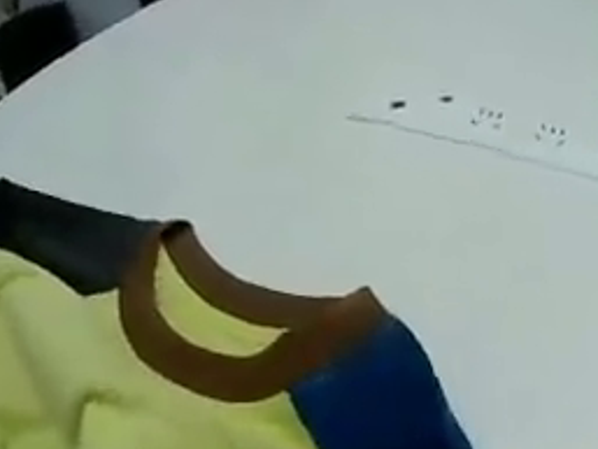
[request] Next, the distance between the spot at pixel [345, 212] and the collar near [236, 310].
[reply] 8.1 cm
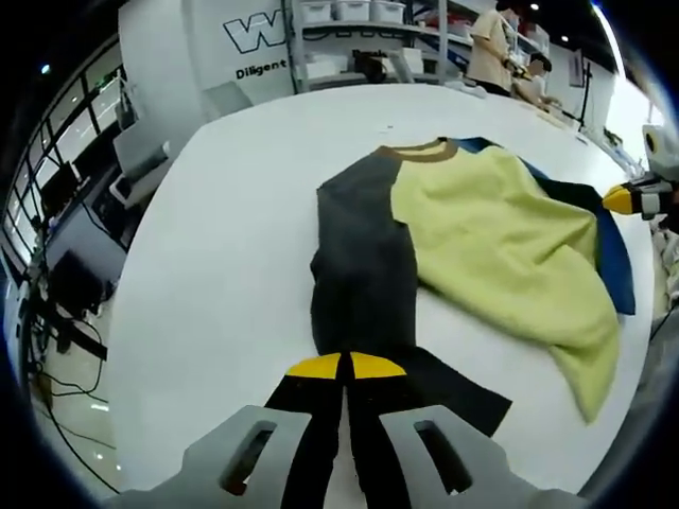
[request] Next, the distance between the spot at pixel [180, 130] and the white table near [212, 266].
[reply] 221.2 cm
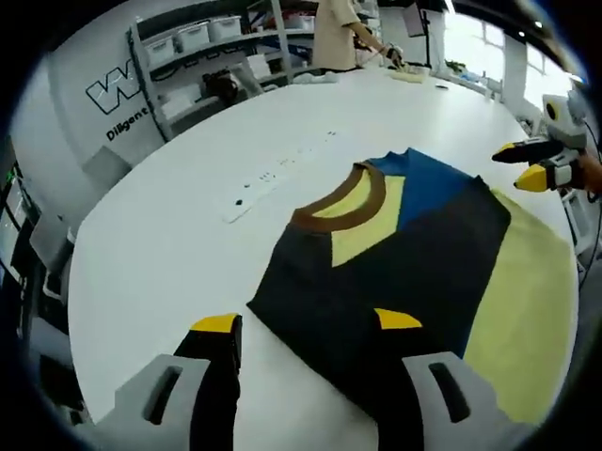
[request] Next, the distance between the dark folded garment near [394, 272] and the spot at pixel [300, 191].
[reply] 15.6 cm
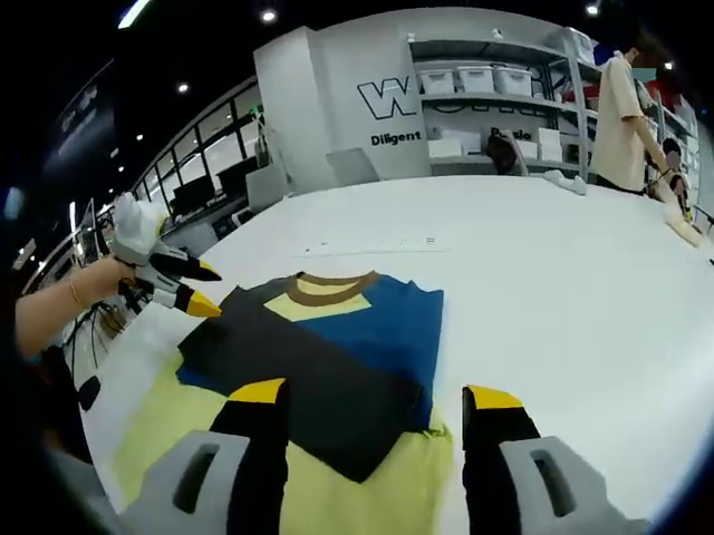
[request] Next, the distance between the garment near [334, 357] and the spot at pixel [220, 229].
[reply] 214.8 cm
